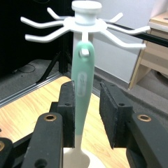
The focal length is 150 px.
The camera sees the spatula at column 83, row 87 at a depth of 0.11m.
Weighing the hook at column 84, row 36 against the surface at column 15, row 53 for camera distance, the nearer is the hook at column 84, row 36.
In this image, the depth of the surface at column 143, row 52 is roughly 1.41m.
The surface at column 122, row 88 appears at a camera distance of 1.67m.
